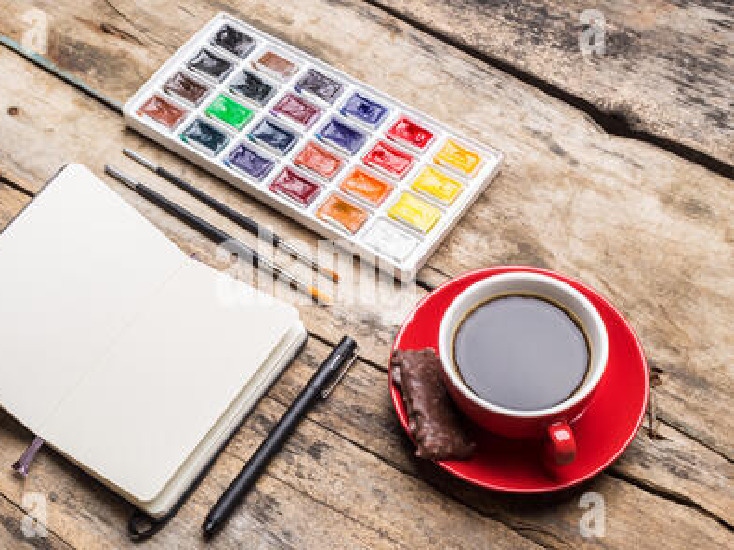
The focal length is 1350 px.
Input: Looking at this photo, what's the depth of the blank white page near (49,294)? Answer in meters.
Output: roughly 0.762 meters
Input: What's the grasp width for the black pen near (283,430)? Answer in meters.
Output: roughly 0.009 meters
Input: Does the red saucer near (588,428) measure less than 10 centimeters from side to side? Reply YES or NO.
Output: NO
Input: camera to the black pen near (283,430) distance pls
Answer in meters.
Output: roughly 0.758 meters
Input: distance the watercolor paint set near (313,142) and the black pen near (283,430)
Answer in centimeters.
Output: roughly 18.4 centimeters
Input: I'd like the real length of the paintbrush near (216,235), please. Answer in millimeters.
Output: roughly 157 millimeters
